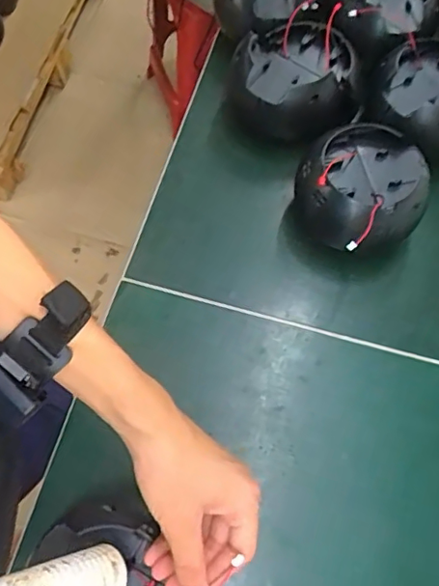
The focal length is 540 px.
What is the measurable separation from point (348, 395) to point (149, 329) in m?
0.206

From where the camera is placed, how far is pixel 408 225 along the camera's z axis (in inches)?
20.37

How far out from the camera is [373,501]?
49.3 cm

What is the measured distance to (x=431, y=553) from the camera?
0.474 meters

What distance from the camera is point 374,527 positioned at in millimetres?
484

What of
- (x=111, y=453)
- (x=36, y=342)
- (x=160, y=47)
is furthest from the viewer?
(x=160, y=47)

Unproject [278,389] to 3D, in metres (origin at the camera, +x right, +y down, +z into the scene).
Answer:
(0.057, 0.093, 0.524)

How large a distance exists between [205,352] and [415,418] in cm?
21.3

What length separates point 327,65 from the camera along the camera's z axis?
1.901 ft

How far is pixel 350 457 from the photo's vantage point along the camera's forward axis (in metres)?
0.506

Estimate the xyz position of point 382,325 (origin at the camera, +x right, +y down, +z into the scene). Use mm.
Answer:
(165, 33, 545)

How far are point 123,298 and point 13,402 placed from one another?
0.218m

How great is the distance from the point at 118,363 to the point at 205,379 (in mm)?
197

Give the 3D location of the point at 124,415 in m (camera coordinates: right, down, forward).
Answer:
(-0.058, 0.075, 0.338)

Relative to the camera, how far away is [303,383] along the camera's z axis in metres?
0.526

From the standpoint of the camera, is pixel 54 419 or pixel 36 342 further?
pixel 54 419

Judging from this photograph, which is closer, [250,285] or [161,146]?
[250,285]

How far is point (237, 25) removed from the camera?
64.9 centimetres

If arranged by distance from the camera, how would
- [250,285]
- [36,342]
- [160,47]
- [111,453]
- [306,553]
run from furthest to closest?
[160,47] > [250,285] > [111,453] > [306,553] > [36,342]

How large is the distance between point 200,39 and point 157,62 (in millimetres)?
341

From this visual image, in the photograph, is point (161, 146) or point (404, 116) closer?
point (404, 116)

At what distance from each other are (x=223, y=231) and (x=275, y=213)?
0.199ft

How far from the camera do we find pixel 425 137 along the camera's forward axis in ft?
1.784
